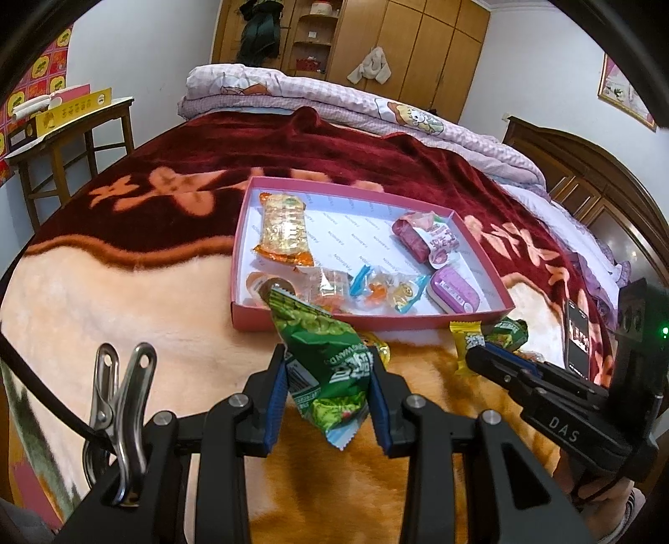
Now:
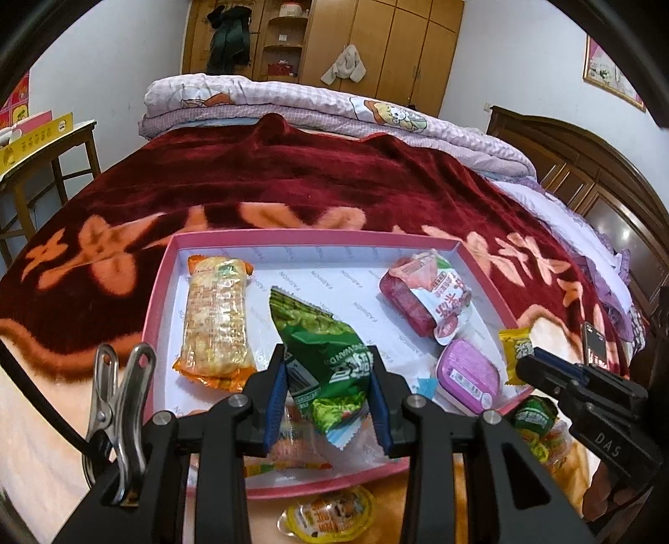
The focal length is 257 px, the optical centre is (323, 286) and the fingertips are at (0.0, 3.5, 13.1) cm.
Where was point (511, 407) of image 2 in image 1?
[488, 317]
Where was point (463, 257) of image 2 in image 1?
[457, 224]
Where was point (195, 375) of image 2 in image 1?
[270, 253]
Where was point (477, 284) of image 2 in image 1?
[467, 244]
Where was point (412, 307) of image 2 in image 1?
[414, 242]
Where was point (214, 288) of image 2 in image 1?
[284, 208]
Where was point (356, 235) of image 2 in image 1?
[377, 195]
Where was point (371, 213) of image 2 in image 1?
[388, 188]
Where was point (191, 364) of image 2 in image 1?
[268, 246]
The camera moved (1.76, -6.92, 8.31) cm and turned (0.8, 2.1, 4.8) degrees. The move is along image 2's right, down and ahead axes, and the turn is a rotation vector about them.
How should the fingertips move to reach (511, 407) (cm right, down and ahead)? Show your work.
Match in image 1: (488, 317)
Lens distortion: too large to triangulate
Depth ≈ 12.8 cm
Right of the camera ≈ 13.1 cm
Down from the camera ≈ 8.5 cm
Offset = (right, down, depth) - fingertips = (13.1, 8.5, 12.8) - (0.0, 3.5, 13.1) = (13.1, 5.0, -0.3) cm
Between the fingers? no
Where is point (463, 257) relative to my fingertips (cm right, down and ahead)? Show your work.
Match in image 1: (457, 224)
Lens distortion: too large to triangulate
Depth ≈ 24.5 cm
Right of the camera ≈ 15.1 cm
Down from the camera ≈ -3.0 cm
Offset = (right, down, depth) - fingertips = (15.1, -3.0, 24.5) - (0.0, 3.5, 13.1) = (15.1, -6.5, 11.4) cm
Between the fingers? no
